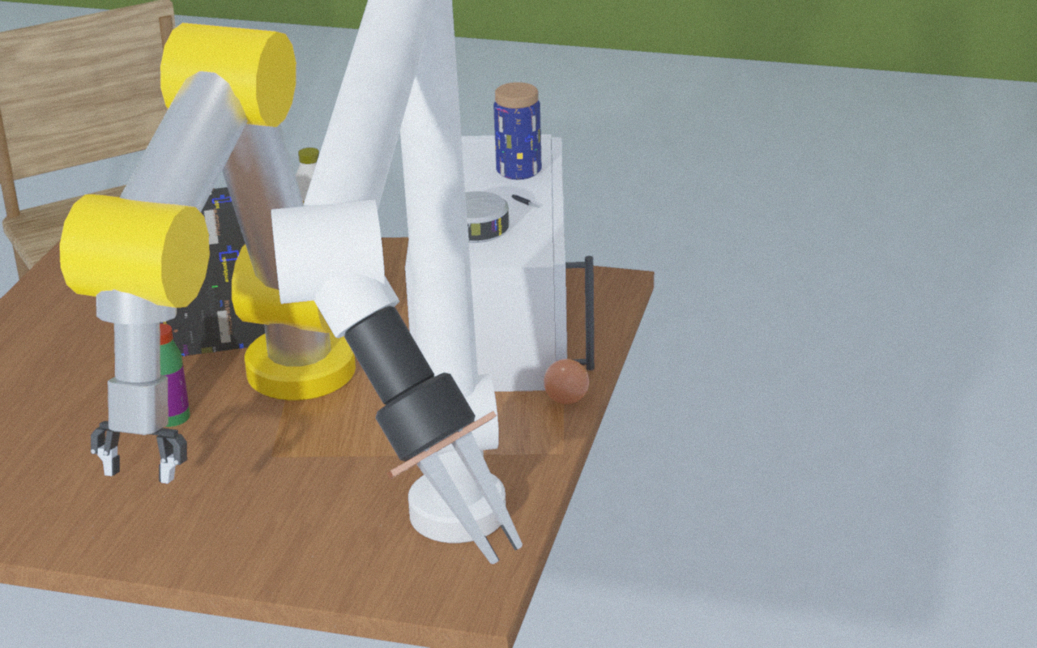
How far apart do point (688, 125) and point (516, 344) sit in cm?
301.2

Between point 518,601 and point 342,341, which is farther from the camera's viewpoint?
point 342,341

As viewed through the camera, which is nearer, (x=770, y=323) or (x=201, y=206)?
(x=201, y=206)

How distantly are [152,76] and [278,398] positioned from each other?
1672 mm

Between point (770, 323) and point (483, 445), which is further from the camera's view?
point (770, 323)

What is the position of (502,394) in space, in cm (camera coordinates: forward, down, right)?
(228.5, 8.9, -2.0)

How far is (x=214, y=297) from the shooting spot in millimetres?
2356

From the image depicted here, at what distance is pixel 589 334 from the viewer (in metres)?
2.285

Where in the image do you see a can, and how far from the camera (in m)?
(486, 216), 2.246 m

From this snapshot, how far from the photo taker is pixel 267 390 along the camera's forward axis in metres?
2.285

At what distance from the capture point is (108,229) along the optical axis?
1843mm

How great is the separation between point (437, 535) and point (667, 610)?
1.362 metres

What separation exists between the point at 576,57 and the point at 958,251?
5.372ft

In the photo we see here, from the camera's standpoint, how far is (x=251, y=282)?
2235 millimetres

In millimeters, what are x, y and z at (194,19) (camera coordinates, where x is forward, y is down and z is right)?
(6036, -1025, -1093)

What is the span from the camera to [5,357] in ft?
7.873

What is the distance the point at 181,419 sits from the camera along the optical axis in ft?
7.362

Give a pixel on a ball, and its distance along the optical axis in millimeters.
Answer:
[566, 381], 2224 millimeters

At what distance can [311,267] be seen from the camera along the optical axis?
60.68 inches
